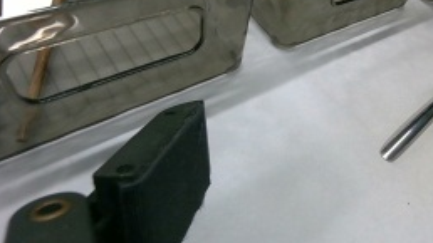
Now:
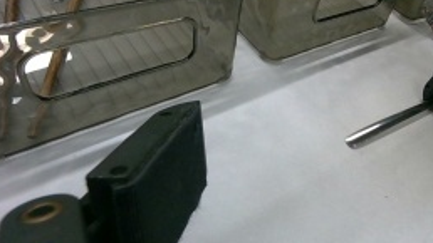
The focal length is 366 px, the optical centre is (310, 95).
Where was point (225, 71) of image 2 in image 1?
[235, 60]
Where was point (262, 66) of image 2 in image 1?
[274, 53]
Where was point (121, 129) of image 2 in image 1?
[122, 128]
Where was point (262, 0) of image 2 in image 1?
out of view
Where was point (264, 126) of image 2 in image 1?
[277, 123]
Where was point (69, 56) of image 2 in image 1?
hidden
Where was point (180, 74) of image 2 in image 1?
[185, 66]
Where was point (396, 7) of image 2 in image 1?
out of view
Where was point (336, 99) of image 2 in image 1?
[354, 91]
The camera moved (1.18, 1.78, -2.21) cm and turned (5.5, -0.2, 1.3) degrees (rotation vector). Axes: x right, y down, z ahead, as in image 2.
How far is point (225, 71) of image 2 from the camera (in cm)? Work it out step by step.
In image 1: (235, 60)
Lens distortion: small
With the camera's turn undone = (235, 60) rotated by (-5.5, 0.2, -1.3) degrees = (236, 97)
Disparity in y = 97 − 71 = 26 px
Pixels from centre = 97 − 95 = 2 px
Depth = (focal length × move down − pixels from centre × move ahead) / disparity = (366 × 1.78 − 2 × (-2.21)) / 26 = (651.48 − (-4.42)) / 26 = 655.9 / 26 = 25.2 cm
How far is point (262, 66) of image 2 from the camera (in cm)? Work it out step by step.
In image 1: (274, 53)
Lens distortion: small
With the camera's turn undone = (274, 53) rotated by (-5.5, 0.2, -1.3) degrees = (275, 89)
Disparity in y = 89 − 66 = 23 px
Pixels from centre = 89 − 95 = -6 px
Depth = (focal length × move down − pixels from centre × move ahead) / disparity = (366 × 1.78 − (-6) × (-2.21)) / 23 = (651.48 − 13.26) / 23 = 638.22 / 23 = 27.7 cm
